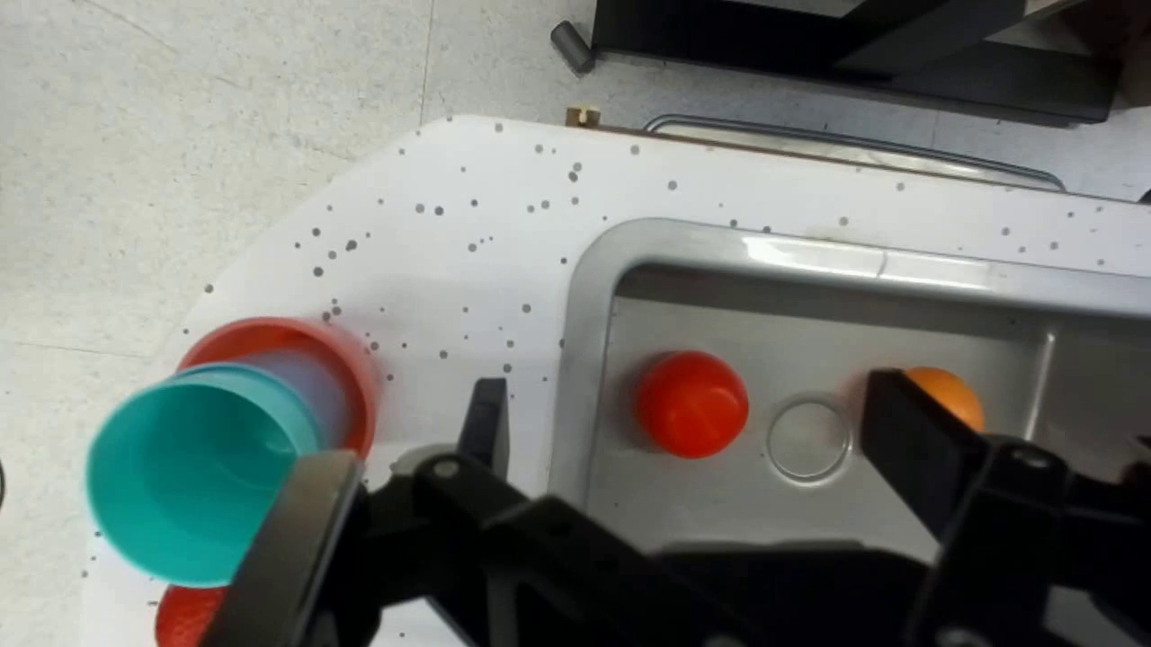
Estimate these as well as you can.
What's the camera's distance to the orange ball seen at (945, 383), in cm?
27.8 centimeters
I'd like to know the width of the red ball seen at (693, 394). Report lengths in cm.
4.5 centimeters
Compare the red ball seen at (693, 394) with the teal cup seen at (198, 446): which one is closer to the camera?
The teal cup
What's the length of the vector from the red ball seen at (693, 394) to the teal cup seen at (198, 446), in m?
0.180 meters
